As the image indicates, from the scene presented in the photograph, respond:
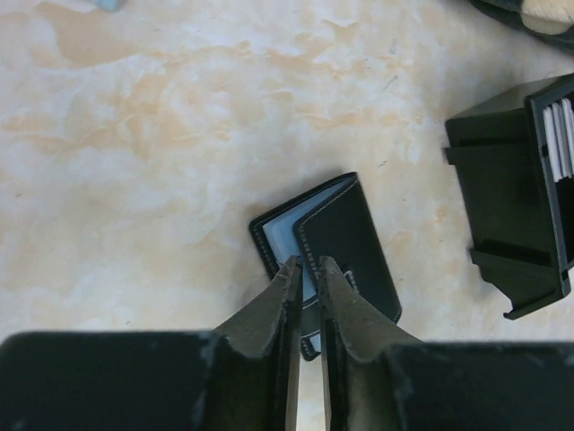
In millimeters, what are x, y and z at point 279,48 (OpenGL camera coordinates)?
(-4, 100, -232)

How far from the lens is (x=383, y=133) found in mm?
270

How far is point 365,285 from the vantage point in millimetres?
244

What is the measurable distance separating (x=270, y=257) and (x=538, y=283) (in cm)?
20.2

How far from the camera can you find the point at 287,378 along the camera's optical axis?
0.294 feet

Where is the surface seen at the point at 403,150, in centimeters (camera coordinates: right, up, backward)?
(8.5, 4.8, -27.9)

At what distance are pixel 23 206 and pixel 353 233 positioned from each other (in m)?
0.172

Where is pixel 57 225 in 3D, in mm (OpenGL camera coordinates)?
(-111, -5, -194)

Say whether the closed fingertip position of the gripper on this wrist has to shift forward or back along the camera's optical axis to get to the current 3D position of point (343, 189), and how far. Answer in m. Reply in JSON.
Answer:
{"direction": "forward", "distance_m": 0.082}

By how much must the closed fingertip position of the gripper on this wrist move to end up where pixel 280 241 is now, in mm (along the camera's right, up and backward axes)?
(-13, 4, -73)

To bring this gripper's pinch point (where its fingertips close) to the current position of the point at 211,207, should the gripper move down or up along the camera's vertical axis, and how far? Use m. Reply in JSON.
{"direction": "up", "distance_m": 0.024}

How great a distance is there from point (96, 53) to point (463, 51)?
0.258 meters

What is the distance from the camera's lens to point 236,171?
0.228 m

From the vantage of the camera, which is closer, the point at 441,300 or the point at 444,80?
the point at 444,80

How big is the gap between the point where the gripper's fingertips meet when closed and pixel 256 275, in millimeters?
97

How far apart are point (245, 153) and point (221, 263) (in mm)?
66

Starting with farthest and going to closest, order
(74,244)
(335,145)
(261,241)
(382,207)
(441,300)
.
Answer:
(441,300) → (382,207) → (335,145) → (261,241) → (74,244)

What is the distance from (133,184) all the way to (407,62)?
20.2 cm

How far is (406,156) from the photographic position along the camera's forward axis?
0.281m

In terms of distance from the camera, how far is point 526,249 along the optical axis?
10.97 inches

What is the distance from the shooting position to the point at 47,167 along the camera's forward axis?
18.9 cm

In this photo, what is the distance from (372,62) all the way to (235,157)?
118mm

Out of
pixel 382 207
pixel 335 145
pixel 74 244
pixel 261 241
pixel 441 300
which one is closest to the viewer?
pixel 74 244

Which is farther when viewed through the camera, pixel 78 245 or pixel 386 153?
pixel 386 153

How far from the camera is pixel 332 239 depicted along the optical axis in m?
0.226

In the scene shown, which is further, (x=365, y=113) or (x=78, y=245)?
(x=365, y=113)

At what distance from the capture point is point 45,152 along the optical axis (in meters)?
0.188
